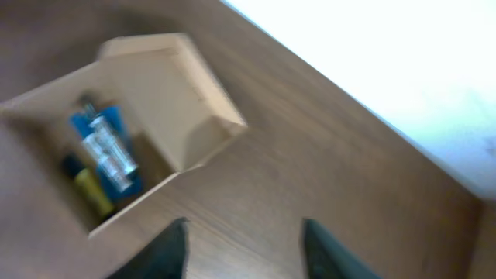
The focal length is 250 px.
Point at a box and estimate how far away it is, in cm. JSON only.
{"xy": [149, 76], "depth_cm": 39.5}
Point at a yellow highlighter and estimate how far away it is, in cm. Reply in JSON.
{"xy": [78, 171], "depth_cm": 38.6}
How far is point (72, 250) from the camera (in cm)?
37.8
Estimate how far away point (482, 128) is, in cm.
49.9
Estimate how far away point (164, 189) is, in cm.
43.5
